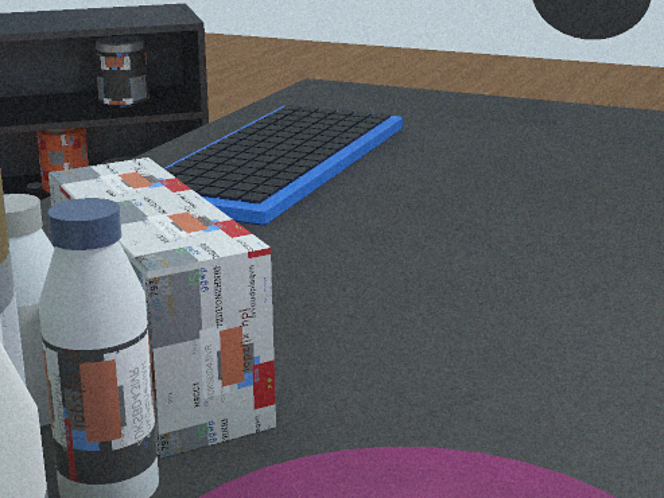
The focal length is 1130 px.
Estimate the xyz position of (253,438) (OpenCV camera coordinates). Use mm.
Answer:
(-39, 95, 565)

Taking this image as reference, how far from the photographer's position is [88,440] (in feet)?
1.615

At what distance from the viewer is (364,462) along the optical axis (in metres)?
0.518

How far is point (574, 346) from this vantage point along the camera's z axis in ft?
2.159

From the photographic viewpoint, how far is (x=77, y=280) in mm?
471

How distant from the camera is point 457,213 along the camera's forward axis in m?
0.878

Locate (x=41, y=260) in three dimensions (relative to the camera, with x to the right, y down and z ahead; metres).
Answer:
(-0.144, 0.006, 0.556)

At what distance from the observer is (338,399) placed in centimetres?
60.2

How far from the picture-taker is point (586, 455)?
1.796 feet

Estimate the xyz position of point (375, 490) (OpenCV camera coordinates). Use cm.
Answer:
(1.9, 10.7, 50.2)

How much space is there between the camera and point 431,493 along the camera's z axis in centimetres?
50.0

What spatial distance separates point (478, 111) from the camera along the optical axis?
1.177m
